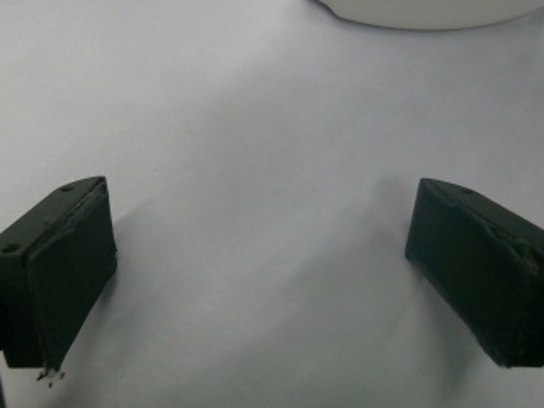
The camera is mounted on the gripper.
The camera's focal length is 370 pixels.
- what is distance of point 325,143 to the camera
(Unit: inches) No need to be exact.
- Roughly 5 inches.
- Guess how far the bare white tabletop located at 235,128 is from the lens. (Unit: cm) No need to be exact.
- Roughly 12 centimetres.
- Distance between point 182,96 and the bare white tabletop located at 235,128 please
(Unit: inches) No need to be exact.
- Roughly 1 inch.
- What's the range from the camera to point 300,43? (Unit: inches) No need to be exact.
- Roughly 5 inches.
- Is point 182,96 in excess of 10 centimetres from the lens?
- Yes.
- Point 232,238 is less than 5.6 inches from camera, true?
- Yes.
